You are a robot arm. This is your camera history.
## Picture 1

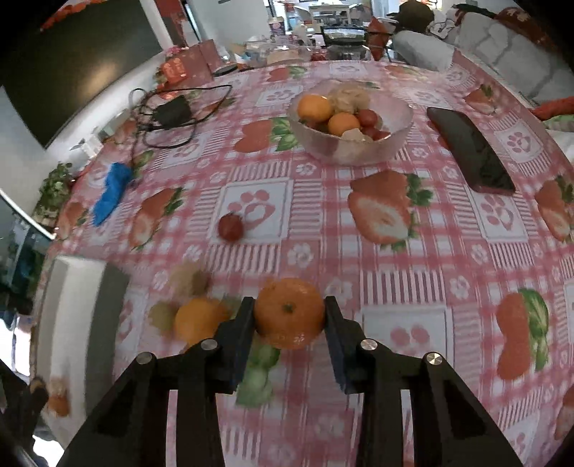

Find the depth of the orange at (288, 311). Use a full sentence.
In this image, the depth of the orange at (288, 311) is roughly 0.103 metres.

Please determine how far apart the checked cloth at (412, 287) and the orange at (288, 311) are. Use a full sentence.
From the checked cloth at (412, 287) to the orange at (288, 311) it is 0.094 metres.

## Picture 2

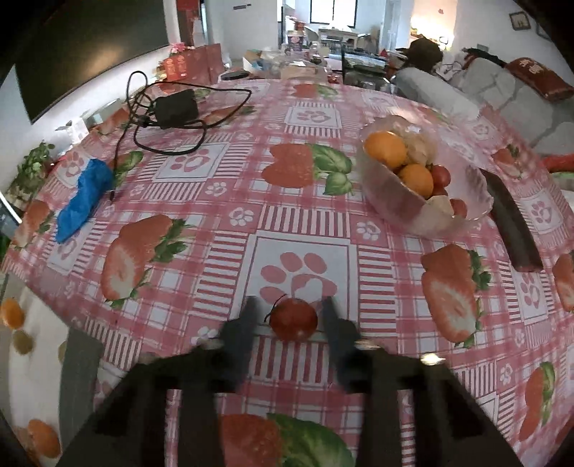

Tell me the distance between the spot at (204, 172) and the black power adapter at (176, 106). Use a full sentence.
A straight line from the spot at (204, 172) to the black power adapter at (176, 106) would be 0.166 metres long.

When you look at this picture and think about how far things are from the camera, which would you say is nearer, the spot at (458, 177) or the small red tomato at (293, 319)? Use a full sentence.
Comparing how far the spot at (458, 177) and the small red tomato at (293, 319) are from the camera, the nearer is the small red tomato at (293, 319).

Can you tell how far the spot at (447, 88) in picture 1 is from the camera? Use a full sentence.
The depth at the spot at (447, 88) in picture 1 is 0.269 metres.

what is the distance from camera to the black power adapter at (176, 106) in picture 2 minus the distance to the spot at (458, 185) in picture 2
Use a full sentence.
Relative to the camera, the black power adapter at (176, 106) in picture 2 is deeper than the spot at (458, 185) in picture 2 by 0.089 metres.

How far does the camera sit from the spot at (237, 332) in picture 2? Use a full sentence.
The range from the camera to the spot at (237, 332) in picture 2 is 0.088 metres.

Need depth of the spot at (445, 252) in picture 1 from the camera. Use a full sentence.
The spot at (445, 252) in picture 1 lies at roughly 0.144 metres from the camera.

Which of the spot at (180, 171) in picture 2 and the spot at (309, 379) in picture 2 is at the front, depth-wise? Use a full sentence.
Comparing the spot at (180, 171) in picture 2 with the spot at (309, 379) in picture 2, the nearer to the camera is the spot at (309, 379) in picture 2.

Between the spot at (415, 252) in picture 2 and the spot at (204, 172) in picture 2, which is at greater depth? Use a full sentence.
Ranking the spot at (415, 252) in picture 2 and the spot at (204, 172) in picture 2 by depth, the farther comes out as the spot at (204, 172) in picture 2.

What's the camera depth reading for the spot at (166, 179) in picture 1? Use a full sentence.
The distance from the camera to the spot at (166, 179) in picture 1 is 0.253 metres.

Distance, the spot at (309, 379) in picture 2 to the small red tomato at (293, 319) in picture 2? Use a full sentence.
distance from the spot at (309, 379) in picture 2 to the small red tomato at (293, 319) in picture 2 is roughly 0.037 metres

